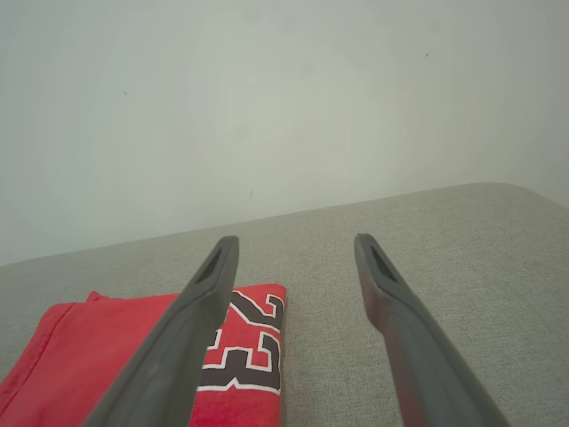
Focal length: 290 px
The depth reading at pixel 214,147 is 63 cm.
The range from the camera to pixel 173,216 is 70 cm.
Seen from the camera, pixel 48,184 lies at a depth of 69 cm.
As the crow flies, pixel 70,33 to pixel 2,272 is 46 cm.
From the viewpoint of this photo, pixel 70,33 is 58 cm away.
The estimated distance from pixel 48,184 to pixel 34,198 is 6 cm.
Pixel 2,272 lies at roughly 54 cm from the camera.
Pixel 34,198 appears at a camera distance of 71 cm.
